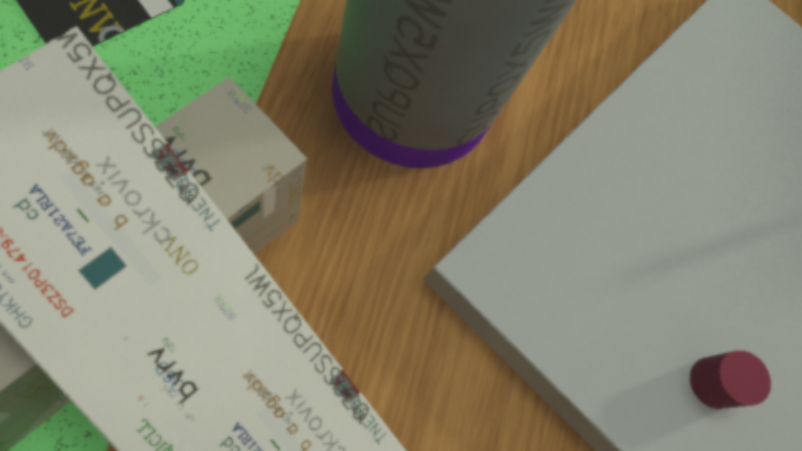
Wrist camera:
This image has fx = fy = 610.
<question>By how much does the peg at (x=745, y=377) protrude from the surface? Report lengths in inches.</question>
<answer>approx. 0.6 inches</answer>
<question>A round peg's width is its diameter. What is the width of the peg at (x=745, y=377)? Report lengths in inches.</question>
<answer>approx. 0.7 inches</answer>
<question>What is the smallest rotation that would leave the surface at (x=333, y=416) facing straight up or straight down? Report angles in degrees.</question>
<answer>approx. 22 deg</answer>
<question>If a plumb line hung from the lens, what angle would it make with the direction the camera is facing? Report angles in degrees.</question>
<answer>approx. 24 deg</answer>
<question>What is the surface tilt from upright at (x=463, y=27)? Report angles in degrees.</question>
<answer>approx. 0 deg</answer>
